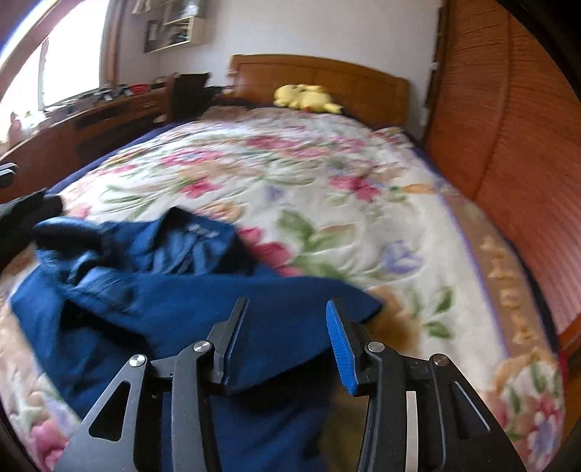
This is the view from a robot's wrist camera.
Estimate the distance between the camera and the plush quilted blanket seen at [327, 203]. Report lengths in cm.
48.9 cm.
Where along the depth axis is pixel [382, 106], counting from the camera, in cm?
131.8 cm.
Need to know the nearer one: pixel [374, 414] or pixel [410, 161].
Pixel [374, 414].
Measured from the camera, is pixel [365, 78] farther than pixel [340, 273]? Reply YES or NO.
YES.
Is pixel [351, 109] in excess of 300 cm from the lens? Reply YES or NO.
NO.
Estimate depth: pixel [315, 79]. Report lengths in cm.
128.5 cm.
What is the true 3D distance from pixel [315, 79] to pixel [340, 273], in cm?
155.7 cm.
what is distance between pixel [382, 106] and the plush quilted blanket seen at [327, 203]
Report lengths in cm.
137.7 cm.
